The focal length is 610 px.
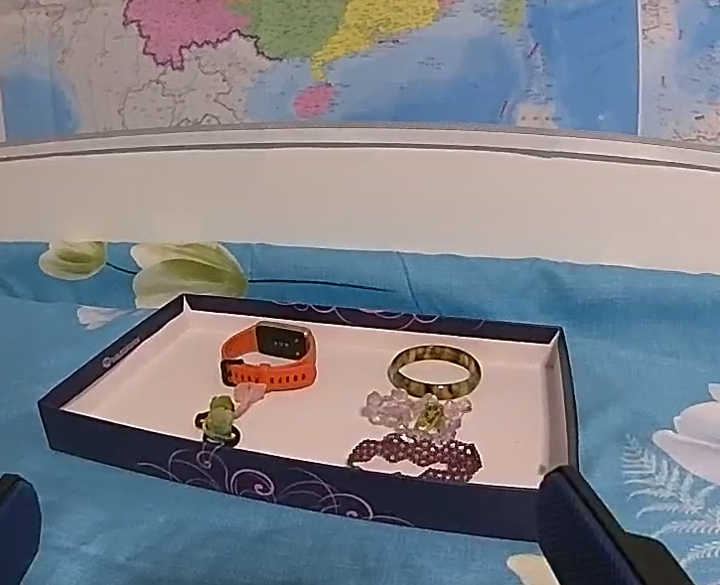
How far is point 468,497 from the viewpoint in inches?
10.28

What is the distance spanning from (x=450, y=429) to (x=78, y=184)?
460 mm

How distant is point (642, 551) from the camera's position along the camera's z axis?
0.256ft

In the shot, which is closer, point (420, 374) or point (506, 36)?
point (420, 374)

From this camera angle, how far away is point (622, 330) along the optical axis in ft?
1.581

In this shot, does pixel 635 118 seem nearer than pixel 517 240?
Yes

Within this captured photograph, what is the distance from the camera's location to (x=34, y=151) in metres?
0.576

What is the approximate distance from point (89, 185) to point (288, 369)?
1.107 feet

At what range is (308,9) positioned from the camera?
0.477 meters

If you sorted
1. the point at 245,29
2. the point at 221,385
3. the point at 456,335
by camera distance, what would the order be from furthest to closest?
the point at 245,29 > the point at 456,335 > the point at 221,385

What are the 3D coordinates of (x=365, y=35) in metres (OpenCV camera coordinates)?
(0.009, -0.214, 0.476)

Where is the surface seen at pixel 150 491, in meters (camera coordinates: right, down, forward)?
(-0.109, 0.105, 0.296)

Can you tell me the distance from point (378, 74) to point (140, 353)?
0.294 metres

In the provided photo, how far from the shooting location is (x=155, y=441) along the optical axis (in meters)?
0.296

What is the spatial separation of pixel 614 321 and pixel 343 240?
0.813 feet

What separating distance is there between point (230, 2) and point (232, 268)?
0.244m

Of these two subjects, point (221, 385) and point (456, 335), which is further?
point (456, 335)

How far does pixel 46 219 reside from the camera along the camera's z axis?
601 mm

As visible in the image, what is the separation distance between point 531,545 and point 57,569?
0.728ft

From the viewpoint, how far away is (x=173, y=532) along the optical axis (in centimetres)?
26.8

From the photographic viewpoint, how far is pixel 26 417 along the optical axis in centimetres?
35.1

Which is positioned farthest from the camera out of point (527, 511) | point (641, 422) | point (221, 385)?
point (221, 385)

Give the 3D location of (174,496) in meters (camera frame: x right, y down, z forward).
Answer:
(-0.095, 0.106, 0.293)
